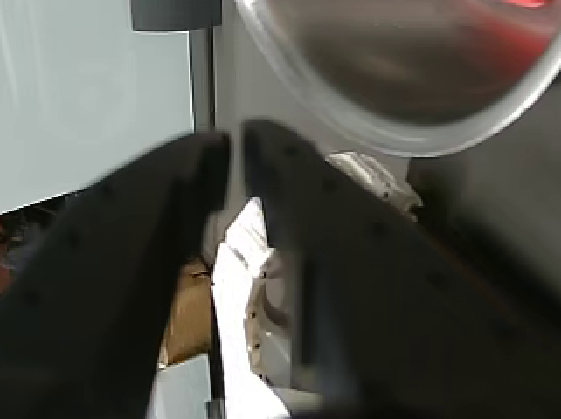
1. I need to know which is nearer the camera, point x=102, y=116 or point x=474, y=227.
point x=474, y=227
2. What is the range offset of point x=166, y=75 behind point x=464, y=133?
around 41.4 cm
3. What's the distance to point x=168, y=2 from the camera position?
around 53.0 cm
4. Distance of point x=549, y=206 from camera < 13 cm?
no
